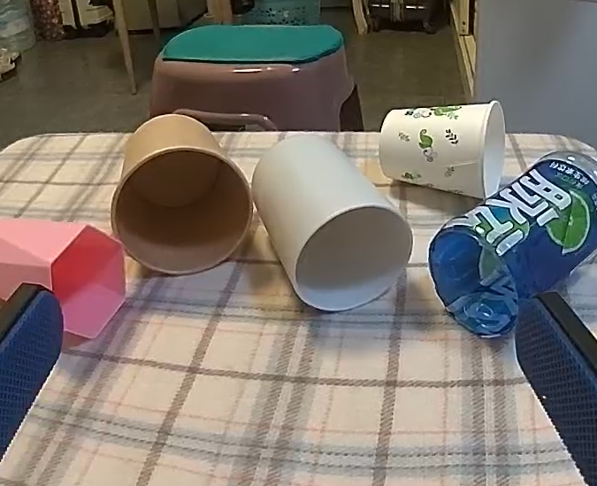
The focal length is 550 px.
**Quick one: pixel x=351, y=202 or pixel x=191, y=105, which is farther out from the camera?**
pixel x=191, y=105

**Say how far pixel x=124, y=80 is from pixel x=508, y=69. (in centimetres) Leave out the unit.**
153.5

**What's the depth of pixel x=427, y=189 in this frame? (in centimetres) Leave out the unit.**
40.2

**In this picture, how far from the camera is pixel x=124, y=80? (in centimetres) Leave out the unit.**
207.6

